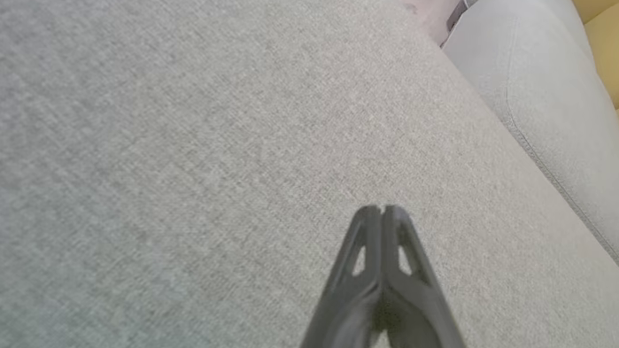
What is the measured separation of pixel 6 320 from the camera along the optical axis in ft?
0.34

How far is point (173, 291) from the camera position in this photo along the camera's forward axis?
0.12 m

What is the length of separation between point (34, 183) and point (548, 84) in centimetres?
77.5

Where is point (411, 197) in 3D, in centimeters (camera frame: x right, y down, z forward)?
(5.0, 1.2, 20.9)

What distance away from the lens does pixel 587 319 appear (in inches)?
10.40

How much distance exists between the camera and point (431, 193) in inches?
8.70

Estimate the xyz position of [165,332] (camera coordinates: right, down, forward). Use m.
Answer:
(-0.037, 0.041, 0.118)

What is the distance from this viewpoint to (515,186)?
0.30 m

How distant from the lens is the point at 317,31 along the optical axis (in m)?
0.23

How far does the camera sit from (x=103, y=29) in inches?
5.93

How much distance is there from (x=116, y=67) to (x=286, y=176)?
0.07 m

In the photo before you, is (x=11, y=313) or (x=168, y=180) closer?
(x=11, y=313)

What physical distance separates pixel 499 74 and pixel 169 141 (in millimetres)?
633

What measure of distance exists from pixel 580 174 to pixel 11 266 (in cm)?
67.0

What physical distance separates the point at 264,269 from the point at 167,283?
0.099ft

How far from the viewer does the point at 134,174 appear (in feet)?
0.43

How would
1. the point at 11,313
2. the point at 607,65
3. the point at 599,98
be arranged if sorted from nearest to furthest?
the point at 11,313 → the point at 599,98 → the point at 607,65

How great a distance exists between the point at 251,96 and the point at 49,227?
8.6cm

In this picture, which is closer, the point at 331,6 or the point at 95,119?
the point at 95,119

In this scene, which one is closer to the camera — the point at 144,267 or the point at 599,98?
the point at 144,267

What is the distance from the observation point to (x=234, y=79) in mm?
176

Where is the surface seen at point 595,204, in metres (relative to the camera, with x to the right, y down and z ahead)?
(0.425, 0.046, 0.587)

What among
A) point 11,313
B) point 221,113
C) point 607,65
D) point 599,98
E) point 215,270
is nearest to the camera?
point 11,313
